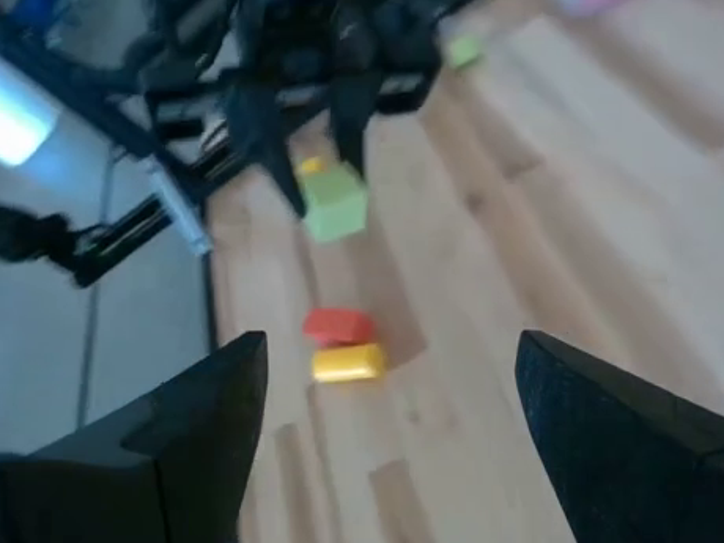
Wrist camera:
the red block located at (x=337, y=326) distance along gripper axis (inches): 13
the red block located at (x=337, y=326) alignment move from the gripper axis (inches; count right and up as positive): -1, -6
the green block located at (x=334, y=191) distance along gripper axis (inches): 7
